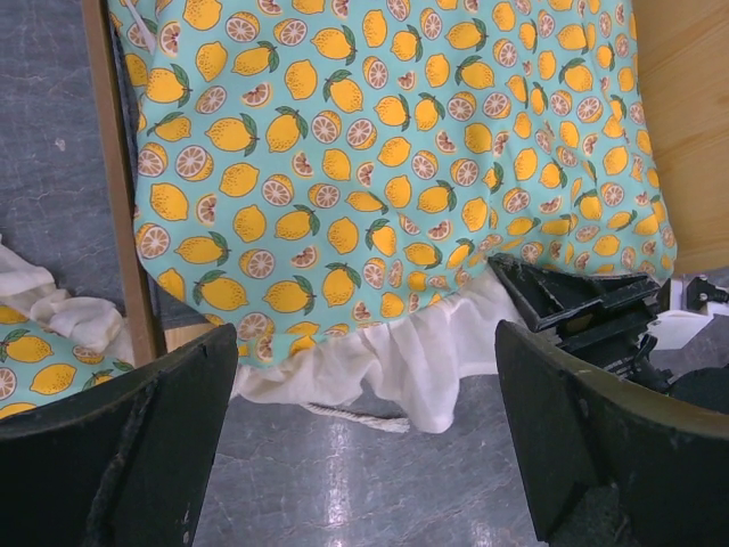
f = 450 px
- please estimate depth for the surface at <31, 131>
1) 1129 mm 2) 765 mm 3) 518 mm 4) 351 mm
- 4
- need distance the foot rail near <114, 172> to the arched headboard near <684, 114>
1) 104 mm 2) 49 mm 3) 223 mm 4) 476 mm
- 4
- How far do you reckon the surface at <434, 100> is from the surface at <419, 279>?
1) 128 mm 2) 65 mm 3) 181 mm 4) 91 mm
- 1
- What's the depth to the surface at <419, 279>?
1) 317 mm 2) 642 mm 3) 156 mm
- 1
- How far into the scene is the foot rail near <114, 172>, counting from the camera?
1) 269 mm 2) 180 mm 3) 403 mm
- 1
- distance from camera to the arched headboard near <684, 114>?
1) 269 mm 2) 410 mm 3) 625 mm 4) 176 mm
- 2
